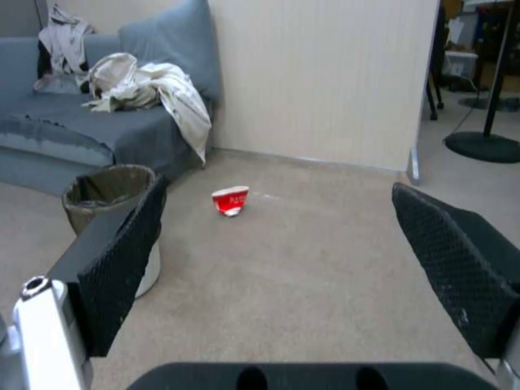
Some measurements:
How long is the crushed red-and-white cup?
[a] 70 millimeters
[b] 131 millimeters
Answer:
b
Find the depth of the crushed red-and-white cup.
[a] 1137 millimeters
[b] 152 millimeters
[c] 297 millimeters
[d] 581 millimeters
Answer:
a
How far is the trash can at 112,187 from the crushed red-and-white cup at 230,199?
[a] 949 millimeters
[b] 2015 millimeters
[c] 4276 millimeters
[d] 447 millimeters
Answer:
d
